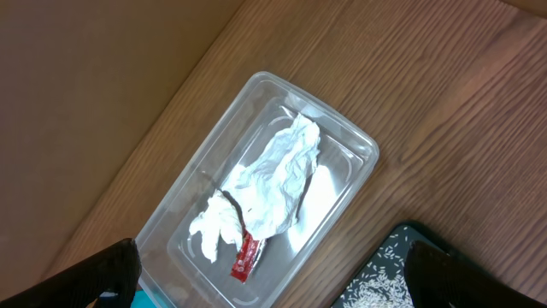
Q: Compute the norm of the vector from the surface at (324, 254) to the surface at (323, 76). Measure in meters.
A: 0.267 m or so.
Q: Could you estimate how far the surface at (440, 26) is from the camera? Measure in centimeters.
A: Roughly 39.2 cm.
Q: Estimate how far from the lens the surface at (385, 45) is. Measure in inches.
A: 16.2 in.
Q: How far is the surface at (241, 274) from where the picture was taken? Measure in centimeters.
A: 38.4 cm from the camera.
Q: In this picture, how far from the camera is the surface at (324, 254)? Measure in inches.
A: Estimated at 15.4 in.
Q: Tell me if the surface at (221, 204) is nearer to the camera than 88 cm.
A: yes
